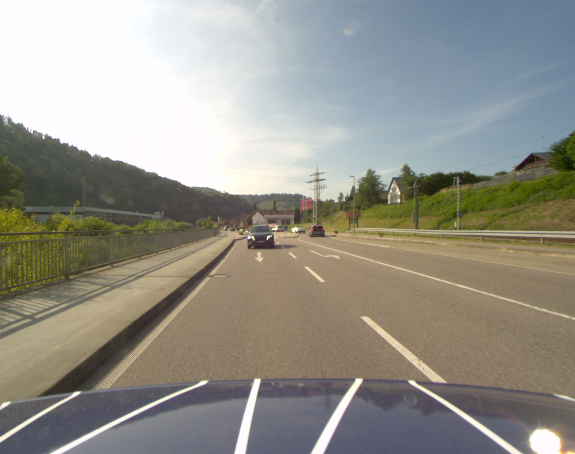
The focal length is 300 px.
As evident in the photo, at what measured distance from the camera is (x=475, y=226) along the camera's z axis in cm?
3736

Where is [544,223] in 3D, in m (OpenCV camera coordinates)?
(22.10, -0.28, 28.66)

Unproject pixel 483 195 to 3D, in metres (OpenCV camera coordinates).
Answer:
(26.61, -4.27, 44.48)

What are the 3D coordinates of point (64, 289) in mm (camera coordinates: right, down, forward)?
(-5309, 1482, 6611)

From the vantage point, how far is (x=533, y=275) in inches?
383

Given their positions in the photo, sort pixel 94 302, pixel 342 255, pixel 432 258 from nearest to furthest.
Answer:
pixel 94 302, pixel 432 258, pixel 342 255

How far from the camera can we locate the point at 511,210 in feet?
115

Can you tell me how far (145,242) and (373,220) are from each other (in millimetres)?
73695

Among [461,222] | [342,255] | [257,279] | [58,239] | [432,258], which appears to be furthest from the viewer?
[461,222]

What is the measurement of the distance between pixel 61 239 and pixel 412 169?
8480cm

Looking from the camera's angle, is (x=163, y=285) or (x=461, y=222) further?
(x=461, y=222)

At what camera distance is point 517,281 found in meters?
8.67

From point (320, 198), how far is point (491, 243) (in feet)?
166

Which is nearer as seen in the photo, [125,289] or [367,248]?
[125,289]

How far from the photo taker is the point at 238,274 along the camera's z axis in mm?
10373

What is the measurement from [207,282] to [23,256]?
4536 mm

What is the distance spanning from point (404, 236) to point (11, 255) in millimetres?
29653

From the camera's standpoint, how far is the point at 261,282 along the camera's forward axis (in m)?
8.77

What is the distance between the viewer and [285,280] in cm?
912

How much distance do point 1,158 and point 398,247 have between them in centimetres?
9825

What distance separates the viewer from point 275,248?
68.6ft

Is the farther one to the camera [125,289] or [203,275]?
[203,275]

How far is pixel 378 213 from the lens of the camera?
81.4 meters
